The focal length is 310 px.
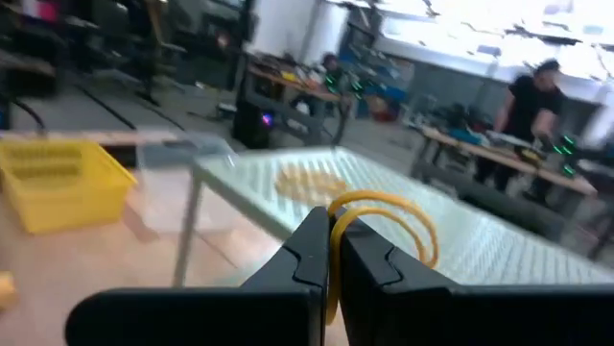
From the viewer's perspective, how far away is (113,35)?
3.590 metres

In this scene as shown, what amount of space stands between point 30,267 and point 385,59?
4647mm

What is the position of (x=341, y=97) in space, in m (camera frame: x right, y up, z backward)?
(0.392, 0.811, -3.470)

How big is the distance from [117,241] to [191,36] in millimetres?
4902

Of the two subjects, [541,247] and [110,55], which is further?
[110,55]

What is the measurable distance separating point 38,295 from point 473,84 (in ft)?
14.835

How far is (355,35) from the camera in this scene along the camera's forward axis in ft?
14.673

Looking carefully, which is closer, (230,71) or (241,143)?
(241,143)

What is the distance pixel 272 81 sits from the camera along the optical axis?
3.625 meters

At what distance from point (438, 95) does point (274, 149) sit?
7.576ft

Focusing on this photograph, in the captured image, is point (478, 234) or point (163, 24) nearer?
point (478, 234)

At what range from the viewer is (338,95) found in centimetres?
349.1

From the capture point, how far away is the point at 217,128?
380.6 cm

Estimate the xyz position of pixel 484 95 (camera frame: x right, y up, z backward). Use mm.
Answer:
(2247, 946, -3914)

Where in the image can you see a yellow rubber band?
[385, 220]

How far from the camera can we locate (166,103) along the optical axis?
13.363 ft

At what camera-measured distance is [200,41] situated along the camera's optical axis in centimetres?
456.9

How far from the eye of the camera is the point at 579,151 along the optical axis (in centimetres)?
258.3
